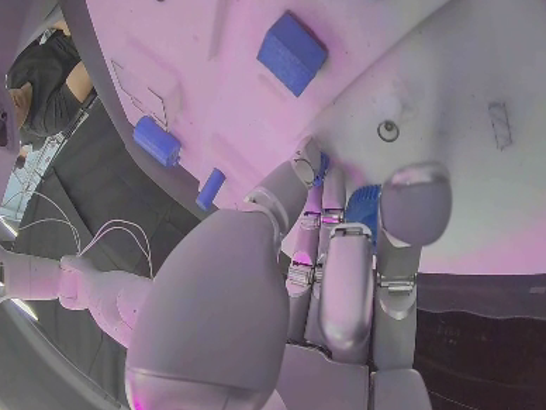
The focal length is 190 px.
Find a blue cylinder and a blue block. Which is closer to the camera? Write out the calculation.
Blue cylinder: at (152, 138), depth ≈ 20.5 cm
Blue block: at (289, 48), depth ≈ 5.5 cm
Comparison: 5.5 < 20.5
Closer: blue block
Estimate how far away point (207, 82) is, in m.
0.117
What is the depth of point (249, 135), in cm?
14.4
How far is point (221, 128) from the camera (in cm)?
15.6
